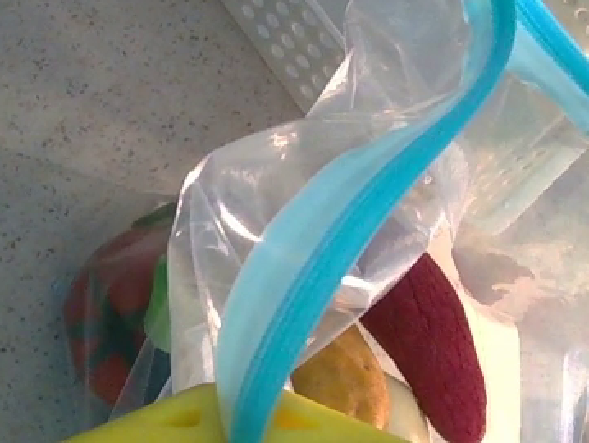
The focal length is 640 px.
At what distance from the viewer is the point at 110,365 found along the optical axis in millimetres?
295

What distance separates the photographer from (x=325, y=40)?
0.330 m

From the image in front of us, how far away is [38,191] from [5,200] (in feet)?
0.057

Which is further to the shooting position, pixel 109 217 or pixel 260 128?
pixel 260 128

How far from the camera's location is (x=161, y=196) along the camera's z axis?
352 millimetres

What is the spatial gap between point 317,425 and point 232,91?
0.322 m

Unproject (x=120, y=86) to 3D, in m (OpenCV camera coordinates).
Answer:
(-0.099, -0.077, 0.352)

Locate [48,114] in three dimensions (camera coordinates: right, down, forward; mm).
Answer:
(-134, -58, 332)

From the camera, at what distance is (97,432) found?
75 mm

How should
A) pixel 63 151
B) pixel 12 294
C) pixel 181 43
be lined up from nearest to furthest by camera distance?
pixel 12 294, pixel 63 151, pixel 181 43

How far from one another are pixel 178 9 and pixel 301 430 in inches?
13.46

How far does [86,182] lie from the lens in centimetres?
33.5

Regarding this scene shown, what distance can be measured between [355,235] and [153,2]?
334 mm

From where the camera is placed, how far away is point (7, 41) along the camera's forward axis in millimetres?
328

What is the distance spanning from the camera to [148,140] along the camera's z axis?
0.354m

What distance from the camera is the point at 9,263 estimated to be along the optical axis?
31.2 cm

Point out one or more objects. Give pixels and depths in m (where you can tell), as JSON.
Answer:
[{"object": "zipper", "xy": [360, 228], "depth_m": 0.076}, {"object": "food", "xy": [433, 343]}]

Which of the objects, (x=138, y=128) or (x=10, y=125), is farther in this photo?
(x=138, y=128)
